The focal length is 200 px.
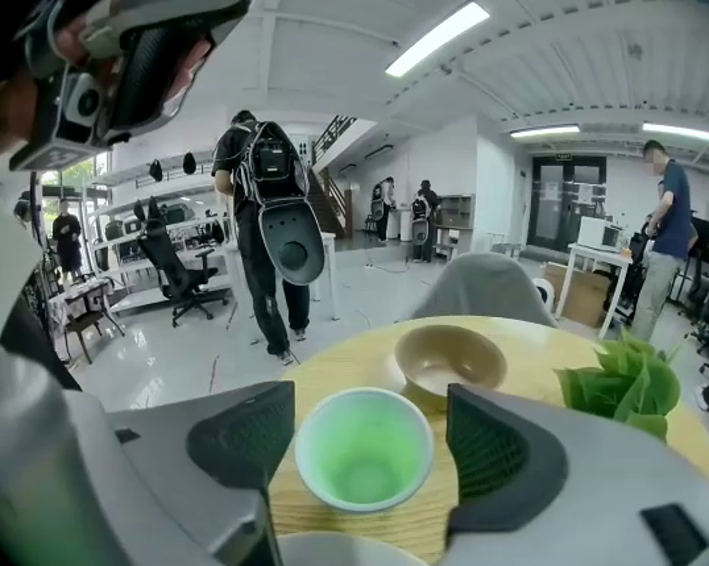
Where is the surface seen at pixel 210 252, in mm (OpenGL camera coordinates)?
(-1565, 338, -1914)

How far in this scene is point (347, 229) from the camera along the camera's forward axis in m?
5.472

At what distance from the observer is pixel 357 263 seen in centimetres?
360.8

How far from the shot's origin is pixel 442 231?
3704 mm

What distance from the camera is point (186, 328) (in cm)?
173.2

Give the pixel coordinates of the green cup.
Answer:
(363, 452)

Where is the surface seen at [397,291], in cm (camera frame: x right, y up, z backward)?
(53.8, -10.8, -245.6)

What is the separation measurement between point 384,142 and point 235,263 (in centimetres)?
511.8

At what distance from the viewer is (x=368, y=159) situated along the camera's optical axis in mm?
5646

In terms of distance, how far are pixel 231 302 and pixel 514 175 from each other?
5.817m

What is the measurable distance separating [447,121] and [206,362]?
16.840ft

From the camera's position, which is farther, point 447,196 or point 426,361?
point 447,196

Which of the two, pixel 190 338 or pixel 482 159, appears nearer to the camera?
pixel 190 338

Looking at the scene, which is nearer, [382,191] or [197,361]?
[197,361]

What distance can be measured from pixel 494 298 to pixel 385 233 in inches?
174.13

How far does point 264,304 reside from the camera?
1191mm

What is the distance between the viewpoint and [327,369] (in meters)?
0.262

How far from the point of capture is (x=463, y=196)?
3.155 metres
